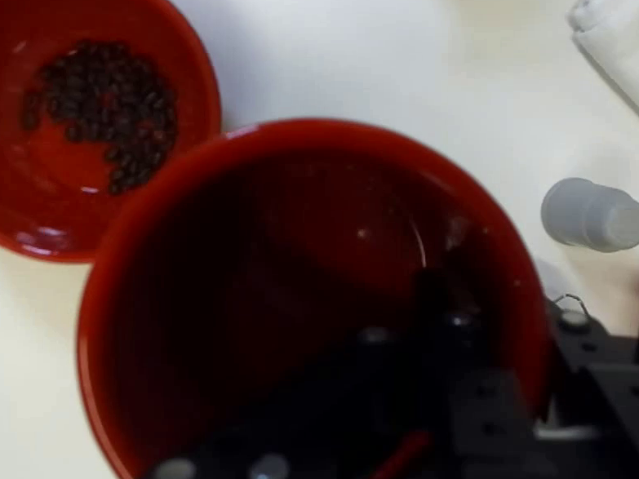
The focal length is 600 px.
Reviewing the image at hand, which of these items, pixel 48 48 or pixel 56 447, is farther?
pixel 56 447

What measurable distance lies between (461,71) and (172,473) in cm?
35.9

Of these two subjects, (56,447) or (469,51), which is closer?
(469,51)

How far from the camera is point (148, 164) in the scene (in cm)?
38.9

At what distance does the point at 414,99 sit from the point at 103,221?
0.705 ft

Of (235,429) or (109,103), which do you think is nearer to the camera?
(235,429)

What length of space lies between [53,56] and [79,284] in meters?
0.146

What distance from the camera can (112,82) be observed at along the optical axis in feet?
1.255

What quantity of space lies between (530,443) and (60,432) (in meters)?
0.416

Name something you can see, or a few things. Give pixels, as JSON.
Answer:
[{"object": "mug", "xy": [292, 245]}]

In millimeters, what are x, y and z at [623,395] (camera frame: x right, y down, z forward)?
(49, 25, 94)

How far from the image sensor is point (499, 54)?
393mm

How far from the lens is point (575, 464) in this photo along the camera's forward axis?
0.291 ft

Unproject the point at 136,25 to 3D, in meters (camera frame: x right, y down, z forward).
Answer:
(-0.108, -0.128, 0.364)

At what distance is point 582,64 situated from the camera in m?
0.396

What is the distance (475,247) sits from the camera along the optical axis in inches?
5.17

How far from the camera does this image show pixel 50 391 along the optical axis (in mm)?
424

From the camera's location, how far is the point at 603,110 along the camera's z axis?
1.315 ft
